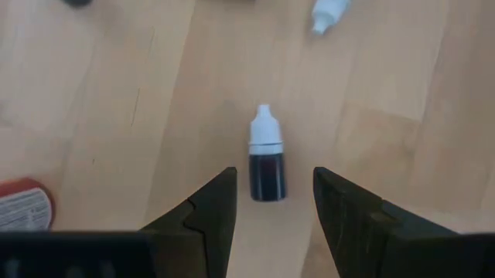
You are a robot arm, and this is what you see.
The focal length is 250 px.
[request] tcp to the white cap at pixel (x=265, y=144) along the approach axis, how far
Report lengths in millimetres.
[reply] 19 mm
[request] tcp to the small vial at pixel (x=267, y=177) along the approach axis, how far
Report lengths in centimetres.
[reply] 1.3 cm
